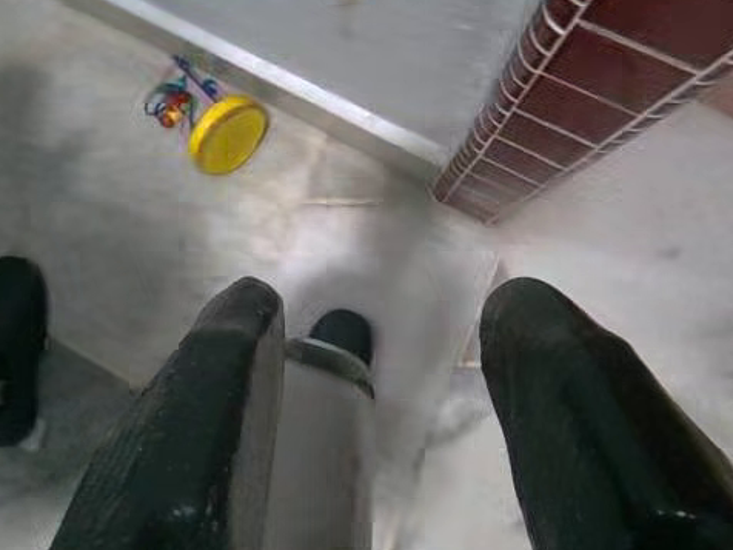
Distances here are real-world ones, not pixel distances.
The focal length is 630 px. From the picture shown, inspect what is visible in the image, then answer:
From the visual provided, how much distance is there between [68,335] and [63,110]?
0.793 ft

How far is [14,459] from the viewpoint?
0.643 meters

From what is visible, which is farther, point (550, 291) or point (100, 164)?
point (100, 164)

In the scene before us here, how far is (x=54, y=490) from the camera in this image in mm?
641

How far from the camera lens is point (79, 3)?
2.056ft

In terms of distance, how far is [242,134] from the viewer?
614 millimetres

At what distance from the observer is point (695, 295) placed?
64.4 cm

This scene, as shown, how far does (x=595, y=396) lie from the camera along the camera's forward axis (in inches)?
2.72

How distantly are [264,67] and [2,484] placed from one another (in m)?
0.511

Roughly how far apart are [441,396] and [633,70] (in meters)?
0.467

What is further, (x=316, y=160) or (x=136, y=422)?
(x=316, y=160)

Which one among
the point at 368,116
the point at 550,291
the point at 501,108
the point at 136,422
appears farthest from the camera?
the point at 368,116

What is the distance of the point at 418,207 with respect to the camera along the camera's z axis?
0.648 m

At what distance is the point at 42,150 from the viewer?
2.146 feet

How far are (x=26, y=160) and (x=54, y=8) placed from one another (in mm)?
168

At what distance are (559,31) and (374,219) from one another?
1.396ft

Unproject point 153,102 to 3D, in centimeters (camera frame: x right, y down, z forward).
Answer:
(-22.7, -18.3, 65.0)

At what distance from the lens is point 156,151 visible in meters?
0.650

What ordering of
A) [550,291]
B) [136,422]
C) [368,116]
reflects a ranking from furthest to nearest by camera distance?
[368,116] → [550,291] → [136,422]

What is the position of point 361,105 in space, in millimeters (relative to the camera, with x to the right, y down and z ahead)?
(-5, -149, 553)

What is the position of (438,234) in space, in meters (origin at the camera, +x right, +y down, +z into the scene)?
(0.072, -0.041, 0.648)

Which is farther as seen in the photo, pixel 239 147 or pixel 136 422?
pixel 239 147

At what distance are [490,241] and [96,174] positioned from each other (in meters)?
0.420
